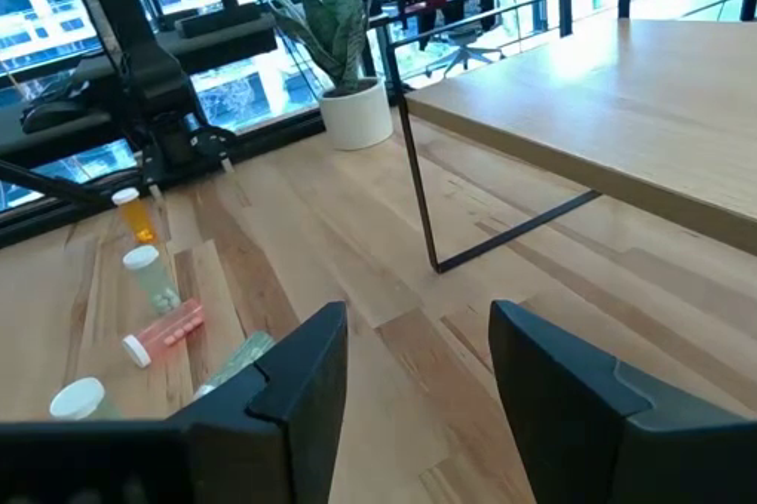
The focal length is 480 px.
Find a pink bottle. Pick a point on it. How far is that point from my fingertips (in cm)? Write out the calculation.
Where the fingertips would meet: pixel (427, 321), depth ≈ 10.9 cm
Pink bottle: pixel (181, 320), depth ≈ 39.2 cm
Forward = object depth - fingertip depth = 39.2 - 10.9 = 28.3 cm
Right of the fingertips ≈ -17.4 cm
Down from the fingertips ≈ 4.8 cm
Straight-line distance = sqrt(forward^2 + right^2 + down^2) = sqrt(28.3^2 + (-17.4)^2 + 4.8^2) = 33.6 cm
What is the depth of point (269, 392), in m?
0.065
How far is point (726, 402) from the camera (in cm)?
24.7
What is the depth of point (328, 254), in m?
0.452
